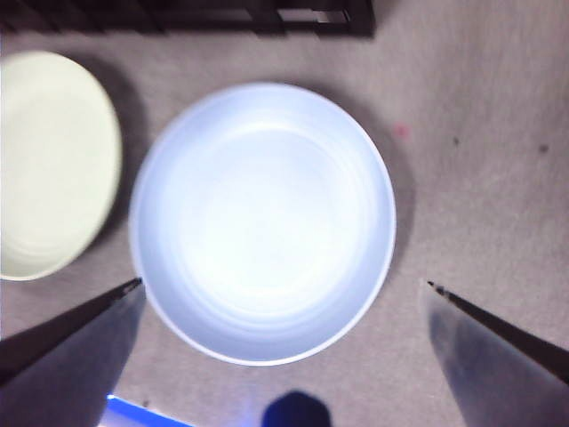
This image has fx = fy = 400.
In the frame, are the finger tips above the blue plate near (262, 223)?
No

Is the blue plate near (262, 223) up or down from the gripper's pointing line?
down

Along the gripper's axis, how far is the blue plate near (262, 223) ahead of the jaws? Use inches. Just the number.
6.7

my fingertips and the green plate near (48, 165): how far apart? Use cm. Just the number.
33.2

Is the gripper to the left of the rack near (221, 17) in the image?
No

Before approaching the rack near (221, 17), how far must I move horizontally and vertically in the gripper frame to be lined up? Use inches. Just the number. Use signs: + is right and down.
[-2.1, -3.9]

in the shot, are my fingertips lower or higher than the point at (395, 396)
Higher

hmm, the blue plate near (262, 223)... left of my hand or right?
left

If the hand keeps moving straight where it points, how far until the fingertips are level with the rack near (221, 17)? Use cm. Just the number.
22.9

